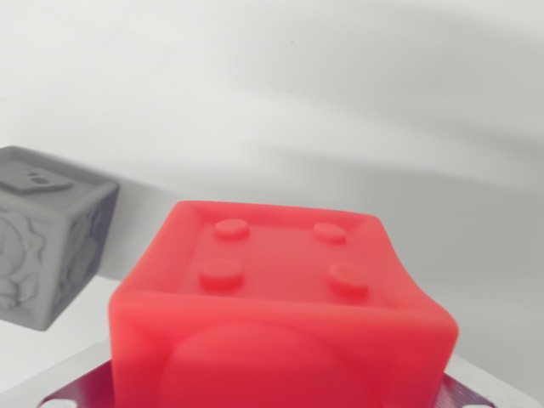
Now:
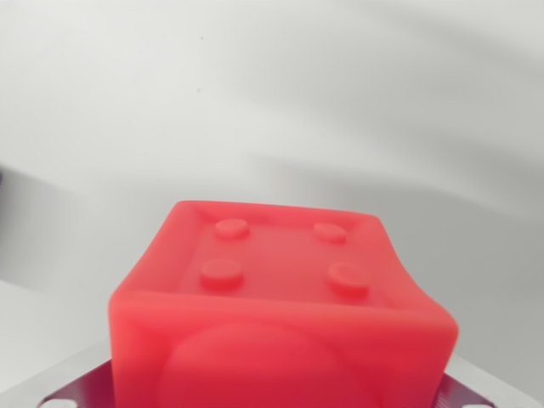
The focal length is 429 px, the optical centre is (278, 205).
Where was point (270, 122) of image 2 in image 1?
[357, 111]
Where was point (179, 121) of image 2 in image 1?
[275, 120]
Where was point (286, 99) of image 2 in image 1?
[371, 88]
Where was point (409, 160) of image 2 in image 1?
[488, 132]
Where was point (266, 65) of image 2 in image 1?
[351, 60]
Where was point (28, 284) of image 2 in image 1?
hidden
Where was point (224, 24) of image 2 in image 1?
[312, 26]
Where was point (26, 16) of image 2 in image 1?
[135, 39]
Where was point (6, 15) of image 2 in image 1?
[116, 40]
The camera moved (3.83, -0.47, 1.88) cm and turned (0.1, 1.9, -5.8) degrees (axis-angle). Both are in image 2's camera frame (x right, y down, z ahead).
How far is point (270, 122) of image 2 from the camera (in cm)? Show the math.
Match in image 1: (357, 111)
Lens distortion: small
With the camera's turn undone = (357, 111) rotated by (-0.1, -1.9, 5.8) degrees = (351, 120)
Disparity in x = 351 - 270 = 81 px
Pixels from centre = 351 - 278 = 73 px
Depth = (focal length * move right - pixels from centre * move ahead) / disparity = (429 * 3.83 - 73 * 1.88) / 81 = (1643.07 - 137.24) / 81 = 1505.83 / 81 = 18.6 cm
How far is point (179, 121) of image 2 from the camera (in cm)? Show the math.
Match in image 1: (275, 120)
Lens distortion: small
With the camera's turn undone = (275, 120) rotated by (-0.1, -1.9, 5.8) degrees = (269, 120)
Disparity in x = 269 - 179 = 90 px
Pixels from centre = 269 - 278 = -9 px
Depth = (focal length * move right - pixels from centre * move ahead) / disparity = (429 * 3.83 - (-9) * 1.88) / 90 = (1643.07 - (-16.92)) / 90 = 1659.99 / 90 = 18.4 cm
